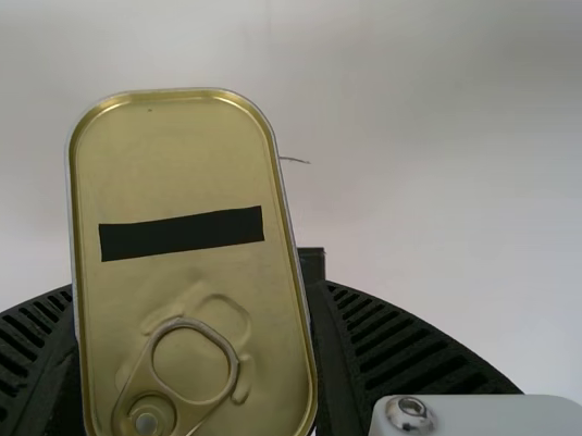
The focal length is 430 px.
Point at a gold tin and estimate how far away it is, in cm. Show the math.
Pixel: (198, 372)
Edge pixels: (75, 295), (299, 275)
Apparent size = sqrt((299 - 75)^2 + (295 - 275)^2) = 225 px
True size ≈ 5.5 cm
Distance from the camera = focal length * true size / apparent size = 430 * 5.5 / 225 = 10.5 cm
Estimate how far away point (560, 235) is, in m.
0.312
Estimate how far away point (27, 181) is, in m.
0.238
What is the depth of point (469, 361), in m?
0.083
